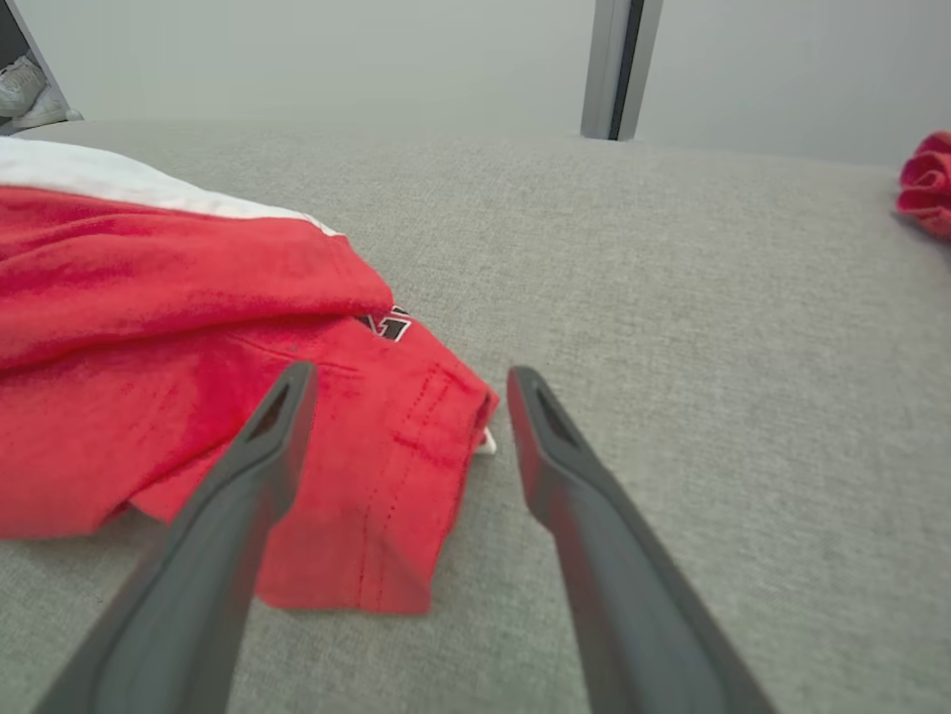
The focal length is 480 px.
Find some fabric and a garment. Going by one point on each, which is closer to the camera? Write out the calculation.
Fabric: at (792, 370), depth: about 16.2 cm
Garment: at (96, 305), depth: about 13.5 cm
Comparison: 13.5 < 16.2
Closer to the camera: garment
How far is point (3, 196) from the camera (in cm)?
14.3
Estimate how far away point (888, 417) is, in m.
0.146
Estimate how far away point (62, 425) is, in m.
0.134
